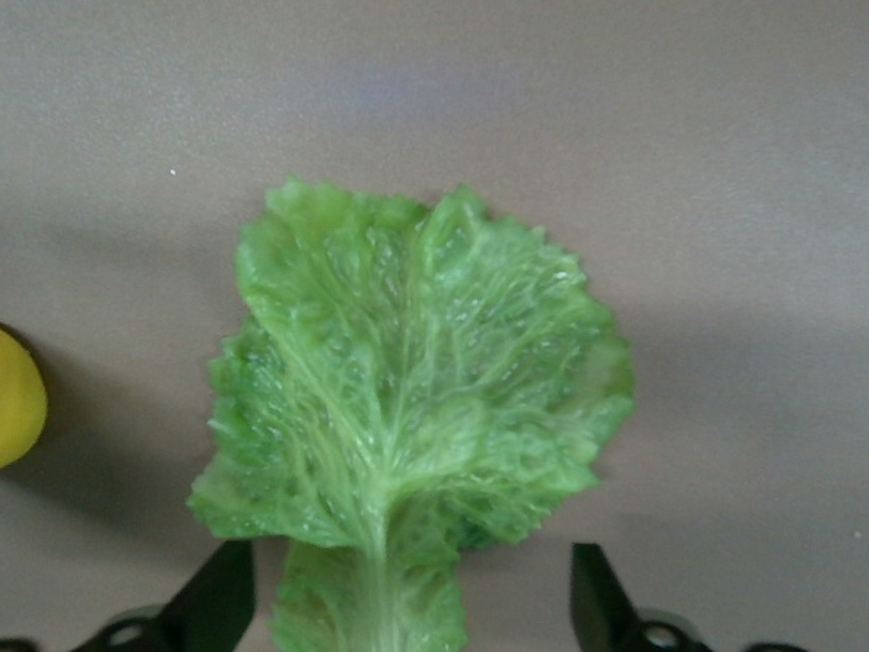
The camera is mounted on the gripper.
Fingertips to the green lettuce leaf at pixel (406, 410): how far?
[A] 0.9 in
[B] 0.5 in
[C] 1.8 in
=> C
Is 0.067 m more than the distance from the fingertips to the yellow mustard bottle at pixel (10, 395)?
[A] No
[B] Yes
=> A
